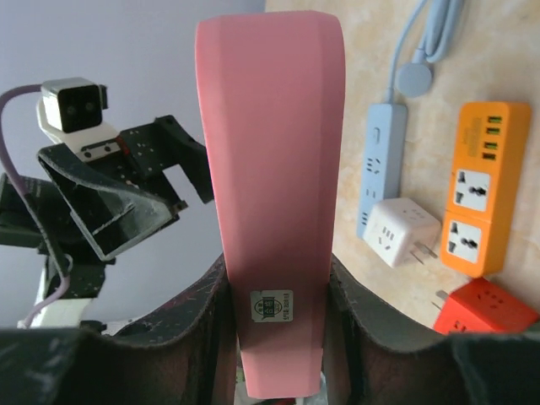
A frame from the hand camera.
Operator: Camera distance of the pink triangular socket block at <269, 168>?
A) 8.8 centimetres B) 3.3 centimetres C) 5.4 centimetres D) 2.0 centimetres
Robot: A)
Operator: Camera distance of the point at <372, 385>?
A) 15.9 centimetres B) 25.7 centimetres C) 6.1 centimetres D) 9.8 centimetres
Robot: C)
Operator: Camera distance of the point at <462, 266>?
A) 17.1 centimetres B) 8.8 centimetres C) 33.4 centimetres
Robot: C)
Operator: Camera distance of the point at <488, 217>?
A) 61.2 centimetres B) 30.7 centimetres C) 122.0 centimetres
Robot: B)
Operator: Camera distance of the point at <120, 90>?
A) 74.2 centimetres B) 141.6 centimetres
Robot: A)
